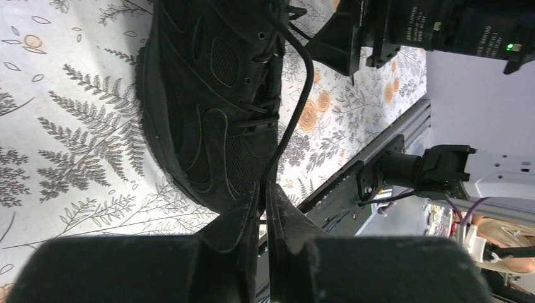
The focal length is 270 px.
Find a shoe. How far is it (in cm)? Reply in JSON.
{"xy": [209, 69], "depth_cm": 17.8}
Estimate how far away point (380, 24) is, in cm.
25.3
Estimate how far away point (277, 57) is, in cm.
18.4
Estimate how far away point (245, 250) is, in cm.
8.2
